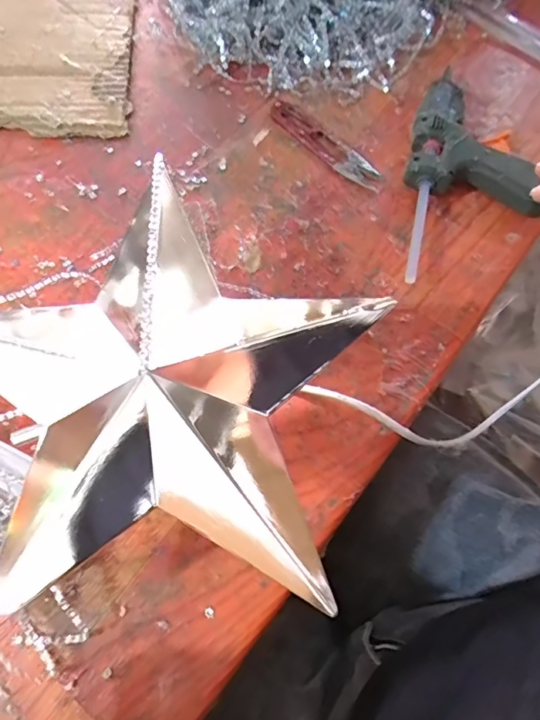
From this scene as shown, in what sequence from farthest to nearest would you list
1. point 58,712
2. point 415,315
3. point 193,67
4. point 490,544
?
point 193,67 → point 490,544 → point 415,315 → point 58,712

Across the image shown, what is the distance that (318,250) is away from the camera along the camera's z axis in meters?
0.36

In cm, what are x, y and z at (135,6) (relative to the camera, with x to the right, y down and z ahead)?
(-13.0, -34.2, 45.9)

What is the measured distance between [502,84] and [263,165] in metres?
0.23

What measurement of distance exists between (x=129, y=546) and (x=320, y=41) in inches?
16.84

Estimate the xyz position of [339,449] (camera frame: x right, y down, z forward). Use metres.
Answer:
(0.045, 0.058, 0.309)

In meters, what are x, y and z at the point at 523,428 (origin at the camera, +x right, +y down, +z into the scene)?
(0.310, 0.084, 0.580)

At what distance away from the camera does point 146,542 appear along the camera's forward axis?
0.29m

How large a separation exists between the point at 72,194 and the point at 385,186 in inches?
9.85

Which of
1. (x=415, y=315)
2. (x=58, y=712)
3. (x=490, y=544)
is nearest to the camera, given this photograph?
(x=58, y=712)

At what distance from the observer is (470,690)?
0.23 meters

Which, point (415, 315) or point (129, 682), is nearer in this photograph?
point (129, 682)

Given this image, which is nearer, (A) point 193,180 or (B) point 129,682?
(B) point 129,682

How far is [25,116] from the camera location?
0.40 m

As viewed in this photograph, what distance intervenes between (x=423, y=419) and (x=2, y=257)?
371 mm

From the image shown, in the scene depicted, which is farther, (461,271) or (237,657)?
(461,271)

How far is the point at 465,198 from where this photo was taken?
0.37 meters

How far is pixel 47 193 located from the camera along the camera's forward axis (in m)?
0.38

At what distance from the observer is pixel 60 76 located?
41.4 cm

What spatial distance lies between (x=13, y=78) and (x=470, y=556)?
552 mm

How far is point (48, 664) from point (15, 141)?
1.265ft

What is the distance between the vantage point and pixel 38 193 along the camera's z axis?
1.244 ft

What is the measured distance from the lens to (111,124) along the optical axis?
0.40 metres
